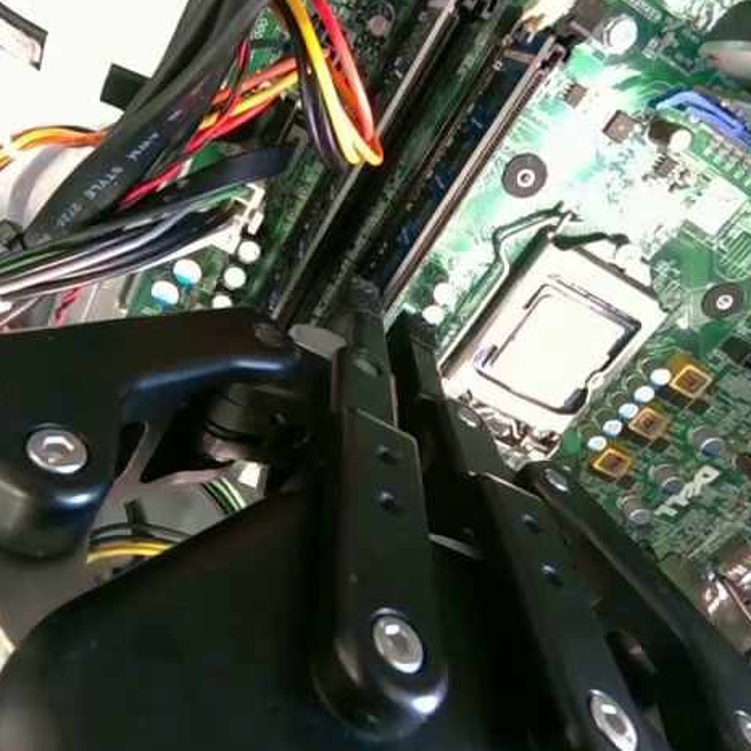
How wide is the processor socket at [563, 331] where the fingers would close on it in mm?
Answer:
54
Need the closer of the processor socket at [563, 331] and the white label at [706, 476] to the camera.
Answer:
processor socket
